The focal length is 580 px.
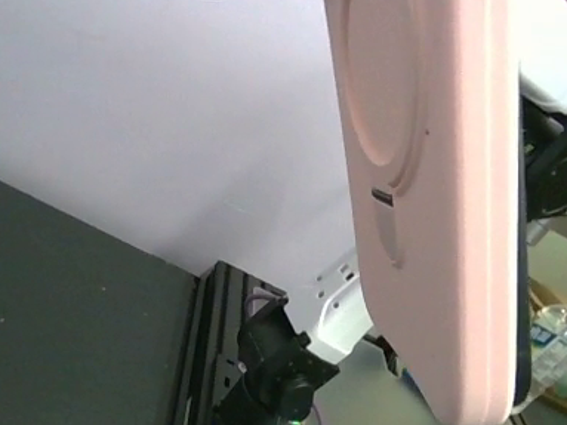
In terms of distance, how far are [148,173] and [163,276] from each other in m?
0.140

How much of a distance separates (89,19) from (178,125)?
16.2cm

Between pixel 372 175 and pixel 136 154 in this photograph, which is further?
pixel 136 154

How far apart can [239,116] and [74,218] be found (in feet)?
0.822

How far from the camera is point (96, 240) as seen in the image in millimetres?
721

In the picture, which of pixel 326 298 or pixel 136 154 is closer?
pixel 326 298

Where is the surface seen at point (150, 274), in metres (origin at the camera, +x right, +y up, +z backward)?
(-0.170, -0.079, -0.725)

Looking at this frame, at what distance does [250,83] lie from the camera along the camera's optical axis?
737 millimetres

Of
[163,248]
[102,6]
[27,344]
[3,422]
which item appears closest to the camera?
[3,422]

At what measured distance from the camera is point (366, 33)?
0.421ft

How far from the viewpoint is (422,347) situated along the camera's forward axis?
0.118 metres

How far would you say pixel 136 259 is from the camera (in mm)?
736

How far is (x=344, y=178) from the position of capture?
80.1 cm

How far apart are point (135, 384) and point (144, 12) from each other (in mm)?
429

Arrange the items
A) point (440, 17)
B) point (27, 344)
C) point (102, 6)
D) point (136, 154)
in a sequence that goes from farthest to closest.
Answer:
1. point (136, 154)
2. point (102, 6)
3. point (27, 344)
4. point (440, 17)

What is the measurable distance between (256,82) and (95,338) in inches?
14.44

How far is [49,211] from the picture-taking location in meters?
0.714

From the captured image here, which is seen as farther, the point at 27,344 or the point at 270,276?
the point at 270,276

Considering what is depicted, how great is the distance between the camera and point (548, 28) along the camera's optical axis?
386mm

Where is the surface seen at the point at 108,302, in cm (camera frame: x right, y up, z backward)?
(-19.7, -10.2, -63.6)

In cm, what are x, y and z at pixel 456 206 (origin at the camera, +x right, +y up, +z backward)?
(2.8, 0.1, -9.8)

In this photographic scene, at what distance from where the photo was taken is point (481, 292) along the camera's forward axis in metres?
0.102
